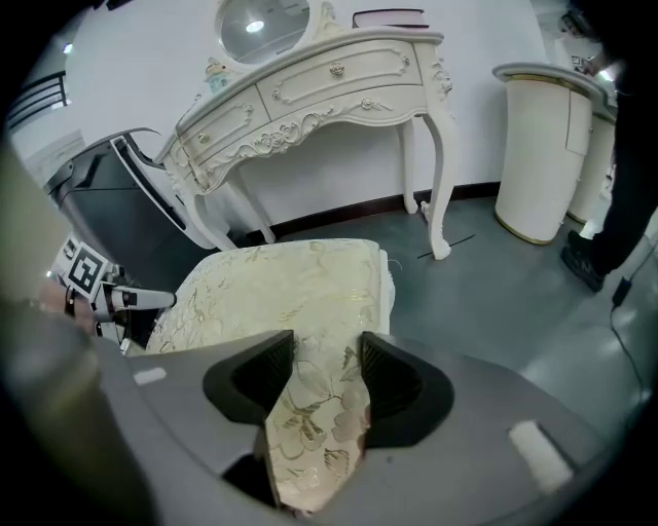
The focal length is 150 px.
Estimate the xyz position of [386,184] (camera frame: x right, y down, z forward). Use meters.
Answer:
(0.321, -0.426, 0.781)

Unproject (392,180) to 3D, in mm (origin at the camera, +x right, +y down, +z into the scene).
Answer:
(351, -443, 760)

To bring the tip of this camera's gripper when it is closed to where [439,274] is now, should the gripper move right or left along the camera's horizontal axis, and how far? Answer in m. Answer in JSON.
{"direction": "right", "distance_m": 0.429}

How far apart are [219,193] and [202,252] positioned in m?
0.41

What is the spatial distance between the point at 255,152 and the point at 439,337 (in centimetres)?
76.5

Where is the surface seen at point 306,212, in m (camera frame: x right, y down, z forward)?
(-0.136, -0.311, 0.957)

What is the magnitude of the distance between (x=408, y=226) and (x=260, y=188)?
34.39 inches

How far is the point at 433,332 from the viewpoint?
0.39 meters

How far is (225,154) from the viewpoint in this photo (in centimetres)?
35.9

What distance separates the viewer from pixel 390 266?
0.62 metres

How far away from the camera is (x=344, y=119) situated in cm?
30.1

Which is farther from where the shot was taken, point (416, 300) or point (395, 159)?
point (395, 159)

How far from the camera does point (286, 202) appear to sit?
3.000ft

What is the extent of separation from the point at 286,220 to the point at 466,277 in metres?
1.03

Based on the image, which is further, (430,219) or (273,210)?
(273,210)

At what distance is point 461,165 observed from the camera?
62.5 cm

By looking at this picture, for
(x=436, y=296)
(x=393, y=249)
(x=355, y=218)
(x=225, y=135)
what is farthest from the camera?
(x=355, y=218)

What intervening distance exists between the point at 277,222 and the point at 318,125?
78.4cm

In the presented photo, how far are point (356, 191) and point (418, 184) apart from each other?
36.2 centimetres

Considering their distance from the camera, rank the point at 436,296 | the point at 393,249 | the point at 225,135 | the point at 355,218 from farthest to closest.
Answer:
the point at 355,218, the point at 393,249, the point at 436,296, the point at 225,135

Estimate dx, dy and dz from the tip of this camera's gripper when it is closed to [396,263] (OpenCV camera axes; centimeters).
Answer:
(29.2, -4.2, 51.1)

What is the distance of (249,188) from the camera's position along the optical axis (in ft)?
2.77

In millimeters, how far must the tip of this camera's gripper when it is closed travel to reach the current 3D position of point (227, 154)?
535

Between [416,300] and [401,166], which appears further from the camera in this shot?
[401,166]

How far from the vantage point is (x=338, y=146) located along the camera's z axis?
662 millimetres

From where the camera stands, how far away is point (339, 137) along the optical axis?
0.63 m

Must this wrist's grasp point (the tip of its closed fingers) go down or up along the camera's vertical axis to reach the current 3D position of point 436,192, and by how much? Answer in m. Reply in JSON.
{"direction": "up", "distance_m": 0.270}
